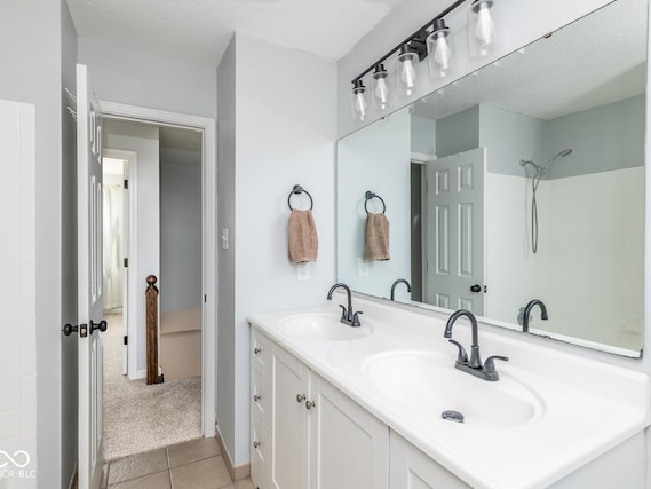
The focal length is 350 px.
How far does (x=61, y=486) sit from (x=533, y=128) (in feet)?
7.61

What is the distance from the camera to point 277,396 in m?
1.59

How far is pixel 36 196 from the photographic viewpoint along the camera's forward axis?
148 cm

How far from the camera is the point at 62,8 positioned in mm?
1572

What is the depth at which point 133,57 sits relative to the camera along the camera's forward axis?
2185mm

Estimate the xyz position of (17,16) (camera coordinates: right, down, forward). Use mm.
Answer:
(-1230, -912, 1466)

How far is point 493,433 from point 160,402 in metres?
2.76

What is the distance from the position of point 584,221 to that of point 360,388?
820 mm

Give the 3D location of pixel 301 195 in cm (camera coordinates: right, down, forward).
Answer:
(-14, -30, 215)

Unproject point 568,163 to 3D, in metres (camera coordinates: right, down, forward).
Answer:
(0.74, -0.25, 1.06)

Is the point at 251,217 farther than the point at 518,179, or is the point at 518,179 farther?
the point at 251,217

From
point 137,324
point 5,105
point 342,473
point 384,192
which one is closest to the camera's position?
point 342,473

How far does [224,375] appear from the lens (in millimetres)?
2189

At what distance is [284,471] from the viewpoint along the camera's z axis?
1.50 meters

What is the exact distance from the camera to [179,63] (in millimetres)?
2301

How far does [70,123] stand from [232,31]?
37.5 inches

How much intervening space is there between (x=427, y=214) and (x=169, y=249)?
3.88 m

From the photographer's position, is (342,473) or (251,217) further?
(251,217)

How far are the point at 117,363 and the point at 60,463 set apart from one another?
2.47 m

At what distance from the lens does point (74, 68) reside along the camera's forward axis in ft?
6.30

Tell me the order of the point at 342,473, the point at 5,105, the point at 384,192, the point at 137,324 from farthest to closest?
1. the point at 137,324
2. the point at 384,192
3. the point at 5,105
4. the point at 342,473

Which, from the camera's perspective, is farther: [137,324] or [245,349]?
[137,324]

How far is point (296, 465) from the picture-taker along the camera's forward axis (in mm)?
1380
